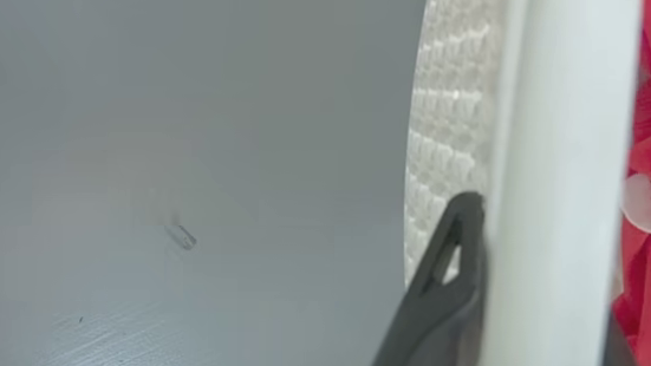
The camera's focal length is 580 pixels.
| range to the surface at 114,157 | 374mm. |
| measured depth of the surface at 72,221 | 380mm. |
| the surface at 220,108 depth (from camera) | 364mm. |
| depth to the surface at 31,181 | 377mm. |
